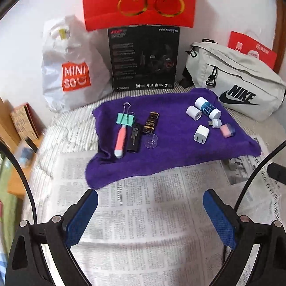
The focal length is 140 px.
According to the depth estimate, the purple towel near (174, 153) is 232 mm from the camera.
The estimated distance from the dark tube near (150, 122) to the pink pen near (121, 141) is 85 mm.
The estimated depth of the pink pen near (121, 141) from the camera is 285 mm.
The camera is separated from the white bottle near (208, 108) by 322 mm.
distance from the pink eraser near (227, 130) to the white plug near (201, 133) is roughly 83 mm
